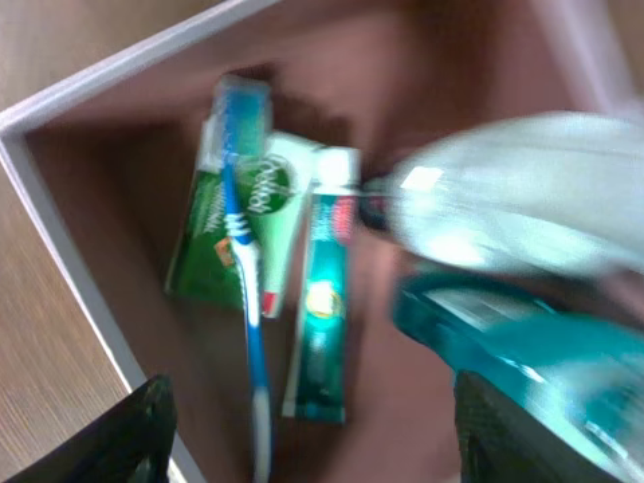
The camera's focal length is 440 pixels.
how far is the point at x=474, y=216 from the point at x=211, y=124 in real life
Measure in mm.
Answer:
Around 133 mm, point to point.
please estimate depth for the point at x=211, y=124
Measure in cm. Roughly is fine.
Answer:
Roughly 20 cm.
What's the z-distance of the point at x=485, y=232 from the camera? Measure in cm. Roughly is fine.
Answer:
Close to 13 cm.
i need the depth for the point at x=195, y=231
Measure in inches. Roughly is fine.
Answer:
About 8 in.
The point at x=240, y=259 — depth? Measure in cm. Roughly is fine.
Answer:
Depth: 20 cm.
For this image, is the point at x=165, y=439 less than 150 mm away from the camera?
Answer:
yes
